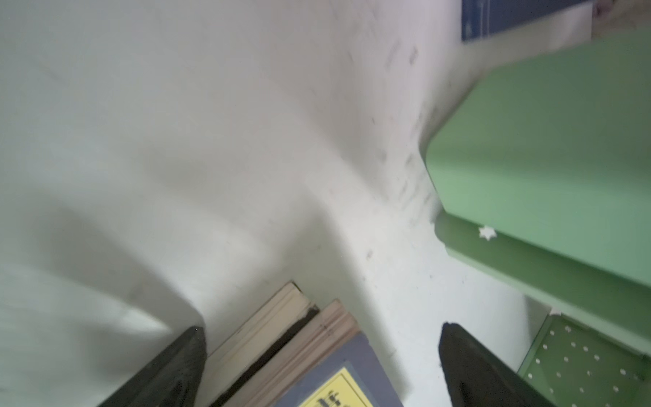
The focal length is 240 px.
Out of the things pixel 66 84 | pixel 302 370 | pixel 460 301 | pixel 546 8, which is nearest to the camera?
pixel 66 84

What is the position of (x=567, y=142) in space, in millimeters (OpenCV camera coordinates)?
(89, -21, 90)

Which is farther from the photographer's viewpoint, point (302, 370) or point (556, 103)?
point (556, 103)

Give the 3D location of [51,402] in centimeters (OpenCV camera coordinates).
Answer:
(-8.5, 5.8, 7.6)

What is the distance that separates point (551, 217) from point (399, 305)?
0.327 ft

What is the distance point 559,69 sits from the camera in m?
0.113

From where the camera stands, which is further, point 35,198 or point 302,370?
point 302,370

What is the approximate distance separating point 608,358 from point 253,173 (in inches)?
25.89

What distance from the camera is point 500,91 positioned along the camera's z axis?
0.129 metres

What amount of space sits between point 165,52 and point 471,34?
14.5cm

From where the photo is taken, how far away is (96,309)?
0.248 ft

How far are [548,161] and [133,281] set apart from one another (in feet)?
0.493

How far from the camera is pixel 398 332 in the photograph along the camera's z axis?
17.7 centimetres

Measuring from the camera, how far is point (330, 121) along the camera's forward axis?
10.1 centimetres

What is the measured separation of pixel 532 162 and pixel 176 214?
0.132 meters

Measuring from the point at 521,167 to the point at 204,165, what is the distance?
120 mm

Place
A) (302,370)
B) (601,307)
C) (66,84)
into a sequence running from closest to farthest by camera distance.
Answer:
(66,84), (302,370), (601,307)

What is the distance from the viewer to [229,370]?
0.090 m

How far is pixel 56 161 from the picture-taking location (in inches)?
2.45

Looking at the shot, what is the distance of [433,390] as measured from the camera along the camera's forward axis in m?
0.243

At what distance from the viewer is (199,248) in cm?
8.7

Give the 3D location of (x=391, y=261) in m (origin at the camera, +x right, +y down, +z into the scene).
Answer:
(0.040, 0.033, 0.150)

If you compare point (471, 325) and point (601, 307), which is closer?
point (601, 307)
